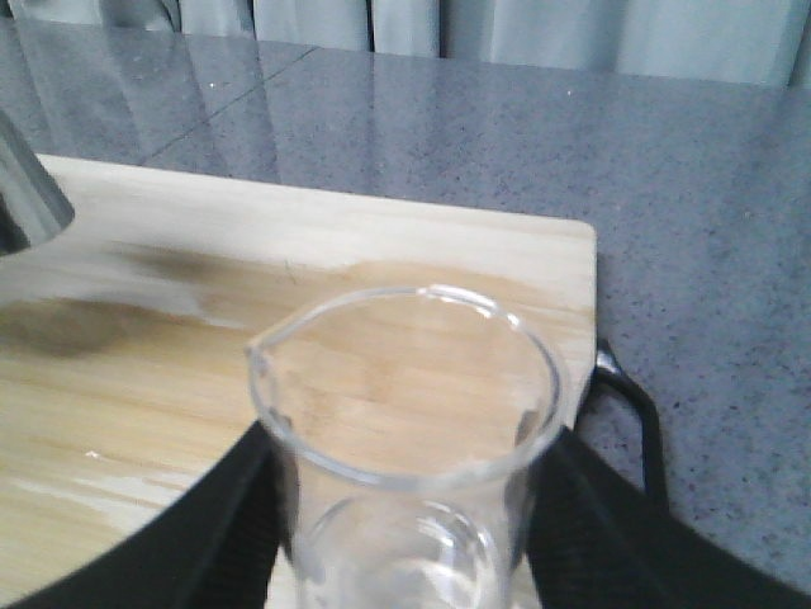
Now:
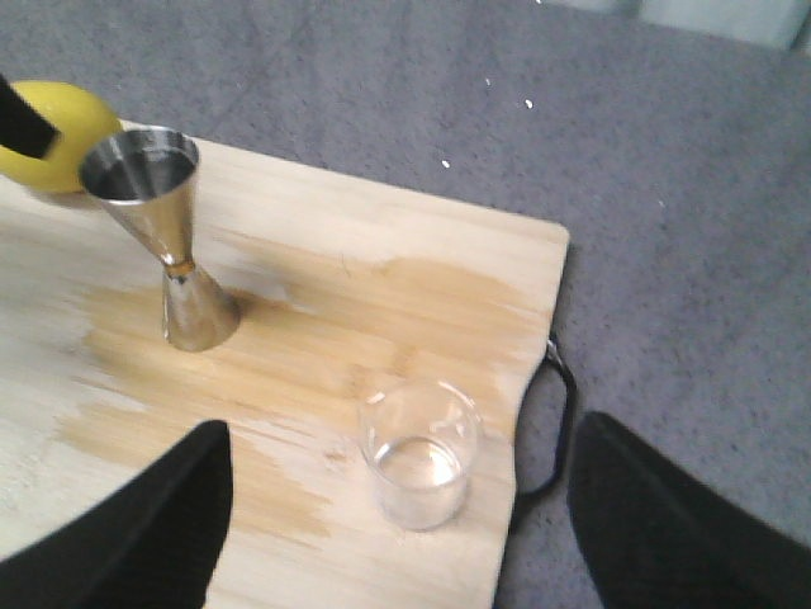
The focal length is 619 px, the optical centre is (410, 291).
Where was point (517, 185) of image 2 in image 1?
[515, 201]
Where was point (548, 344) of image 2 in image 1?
[597, 352]
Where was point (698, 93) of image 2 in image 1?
[704, 121]
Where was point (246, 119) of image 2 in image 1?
[176, 158]
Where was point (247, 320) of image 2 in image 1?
[134, 340]
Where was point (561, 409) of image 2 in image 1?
[637, 449]
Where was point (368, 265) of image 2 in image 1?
[322, 272]
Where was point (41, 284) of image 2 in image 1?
out of view
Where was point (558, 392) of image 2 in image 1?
[626, 427]
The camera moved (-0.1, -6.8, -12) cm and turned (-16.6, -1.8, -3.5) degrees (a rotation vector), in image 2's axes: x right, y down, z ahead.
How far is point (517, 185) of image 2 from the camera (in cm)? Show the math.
Match in image 1: (515, 201)
Lens distortion: small
With the camera's turn undone = (515, 201) rotated by (16.6, 1.8, 3.5) degrees = (557, 11)
Parallax in y = 11 - 185 = -174 px
Pixels from centre = 11 - 291 = -280 px
Depth = (focal length * move down - pixels from centre * move ahead) / parallax = (619 * (-6.8) - (-280) * (-12)) / (-174) = (-4209.2 - 3360) / (-174) = -7569.2 / (-174) = 43.5 cm
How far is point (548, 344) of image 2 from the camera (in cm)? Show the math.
Match in image 1: (597, 352)
Lens distortion: small
With the camera's turn undone = (597, 352) rotated by (16.6, 1.8, 3.5) degrees = (622, 183)
Parallax in y = 183 - 344 = -161 px
Pixels from centre = 183 - 291 = -108 px
Depth = (focal length * move down - pixels from centre * move ahead) / parallax = (619 * (-6.8) - (-108) * (-12)) / (-161) = (-4209.2 - 1296) / (-161) = -5505.2 / (-161) = 34.2 cm
